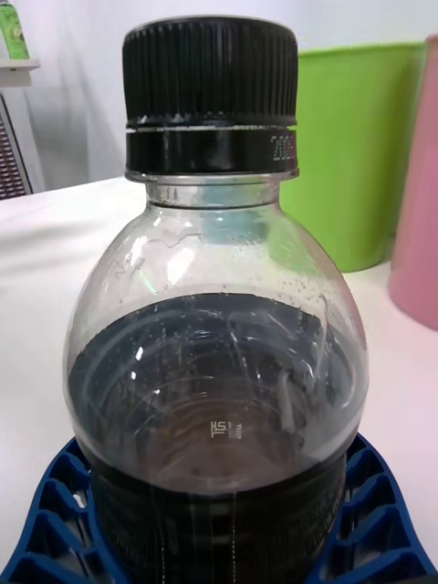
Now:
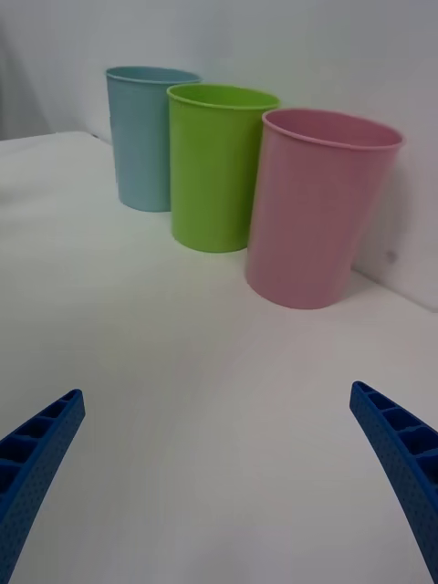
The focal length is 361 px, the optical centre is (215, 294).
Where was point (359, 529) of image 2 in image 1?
out of view
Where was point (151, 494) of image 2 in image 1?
out of view
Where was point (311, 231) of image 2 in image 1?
out of view
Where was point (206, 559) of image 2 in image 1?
out of view
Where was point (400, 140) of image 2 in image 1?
out of view
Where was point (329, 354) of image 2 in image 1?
out of view
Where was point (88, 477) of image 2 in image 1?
out of view
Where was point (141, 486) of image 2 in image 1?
out of view
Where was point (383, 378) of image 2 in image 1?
out of view
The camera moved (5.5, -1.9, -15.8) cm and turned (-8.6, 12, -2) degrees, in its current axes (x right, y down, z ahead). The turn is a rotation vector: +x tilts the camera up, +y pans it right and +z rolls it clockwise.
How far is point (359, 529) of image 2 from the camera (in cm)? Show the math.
Same point in image 1: out of view, so can't triangulate
Depth ≈ 28.2 cm
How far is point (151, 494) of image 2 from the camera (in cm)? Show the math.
Same point in image 1: out of view, so can't triangulate
Depth ≈ 29.0 cm
